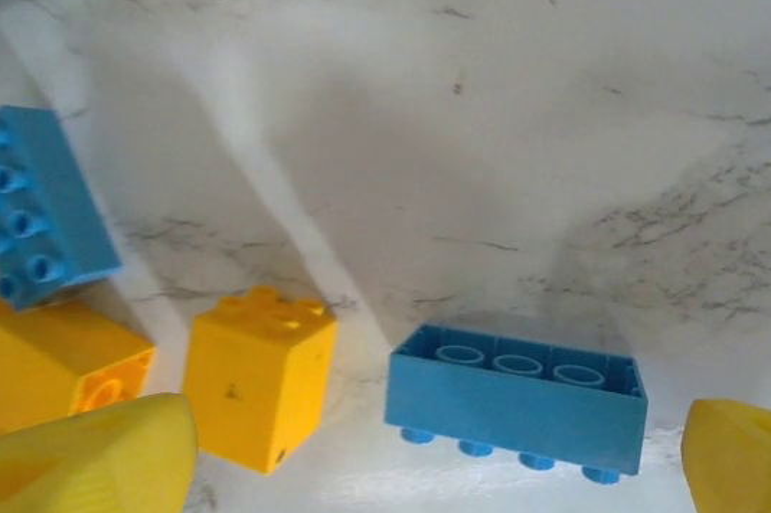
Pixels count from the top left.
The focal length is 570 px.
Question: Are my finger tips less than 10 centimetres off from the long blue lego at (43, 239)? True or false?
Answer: False.

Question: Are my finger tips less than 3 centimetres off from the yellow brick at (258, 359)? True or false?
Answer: False.

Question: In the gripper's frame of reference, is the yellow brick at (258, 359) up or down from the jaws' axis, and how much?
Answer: Down by 3.0 centimetres.

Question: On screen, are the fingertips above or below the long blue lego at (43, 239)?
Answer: Below.

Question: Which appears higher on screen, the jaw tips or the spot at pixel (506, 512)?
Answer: The jaw tips.

